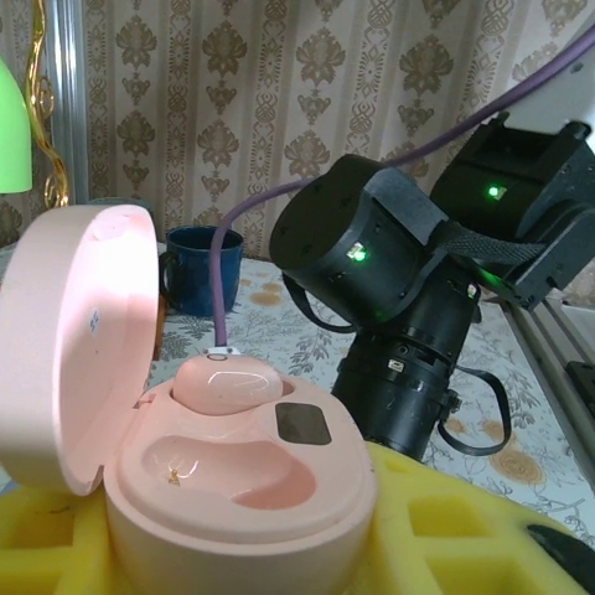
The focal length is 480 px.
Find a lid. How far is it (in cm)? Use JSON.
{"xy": [97, 358], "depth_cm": 7.7}
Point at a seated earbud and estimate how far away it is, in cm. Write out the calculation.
Position in the image: (215, 384)
Endpoints: (174, 384), (282, 384)
Size in the image = 282 - 174 = 108 px
Real size: about 1.9 cm
Distance = focal length * real size / size in the image = 480 * 1.9 / 108 = 8.4 cm
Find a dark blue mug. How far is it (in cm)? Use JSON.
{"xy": [185, 285], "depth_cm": 54.1}
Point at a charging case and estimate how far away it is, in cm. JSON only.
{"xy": [253, 515], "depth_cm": 5.6}
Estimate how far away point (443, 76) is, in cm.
63.6
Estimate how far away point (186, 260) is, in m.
0.524
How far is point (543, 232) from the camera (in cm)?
22.9
